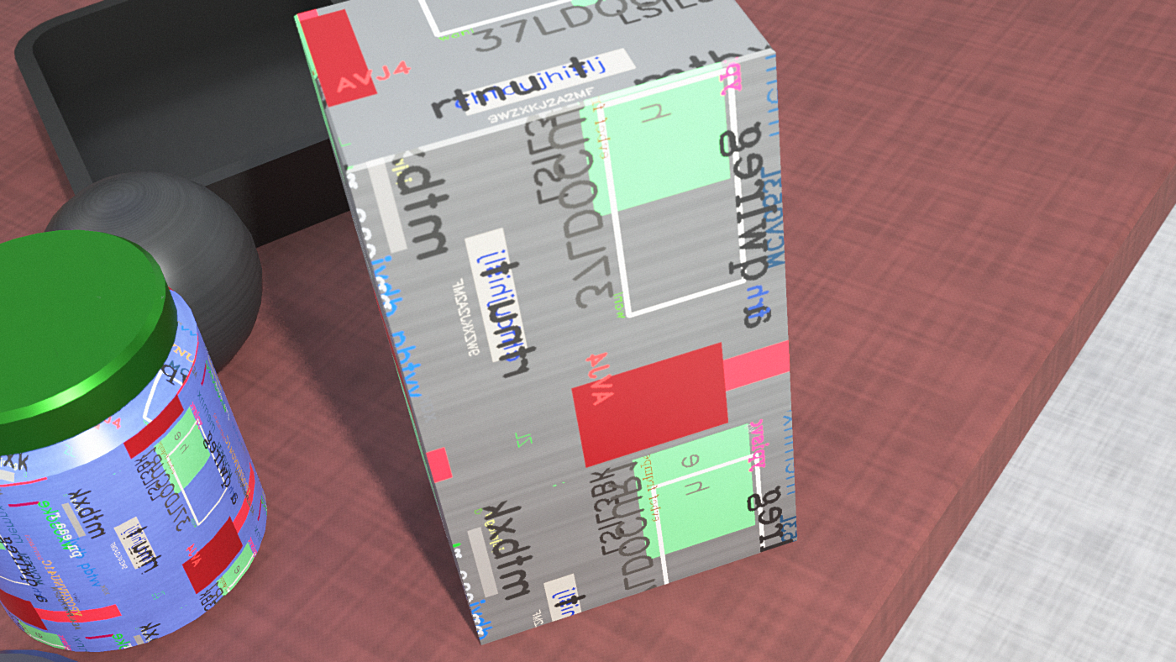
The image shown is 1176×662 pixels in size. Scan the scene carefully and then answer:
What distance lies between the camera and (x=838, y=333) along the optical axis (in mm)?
507

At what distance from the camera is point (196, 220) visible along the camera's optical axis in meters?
0.49

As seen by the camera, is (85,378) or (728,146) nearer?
(728,146)

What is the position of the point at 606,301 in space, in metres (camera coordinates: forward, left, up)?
(0.363, -0.004, 0.007)

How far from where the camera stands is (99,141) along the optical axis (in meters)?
0.64

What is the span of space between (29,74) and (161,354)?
0.896 ft

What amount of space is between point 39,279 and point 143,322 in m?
0.04

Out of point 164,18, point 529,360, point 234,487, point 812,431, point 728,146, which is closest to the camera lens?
point 728,146

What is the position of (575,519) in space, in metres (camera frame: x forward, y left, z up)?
(0.409, 0.003, -0.051)

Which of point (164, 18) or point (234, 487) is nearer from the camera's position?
point (234, 487)

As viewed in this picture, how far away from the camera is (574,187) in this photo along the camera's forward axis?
338 mm

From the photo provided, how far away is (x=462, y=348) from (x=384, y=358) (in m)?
0.17

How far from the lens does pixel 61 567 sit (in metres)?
0.41

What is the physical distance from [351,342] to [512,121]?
0.739 feet

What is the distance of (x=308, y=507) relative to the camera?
47.9 cm

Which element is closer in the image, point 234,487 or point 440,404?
point 440,404

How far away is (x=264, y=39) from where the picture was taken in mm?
684

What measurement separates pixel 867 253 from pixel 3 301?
0.931 feet

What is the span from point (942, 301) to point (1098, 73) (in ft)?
0.48

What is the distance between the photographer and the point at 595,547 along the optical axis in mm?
419

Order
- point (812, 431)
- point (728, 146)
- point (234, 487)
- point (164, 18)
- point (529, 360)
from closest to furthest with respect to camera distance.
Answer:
point (728, 146) < point (529, 360) < point (234, 487) < point (812, 431) < point (164, 18)

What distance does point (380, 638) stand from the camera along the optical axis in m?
0.44

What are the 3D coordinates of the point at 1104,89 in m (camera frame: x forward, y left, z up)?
(0.587, -0.198, 0.093)
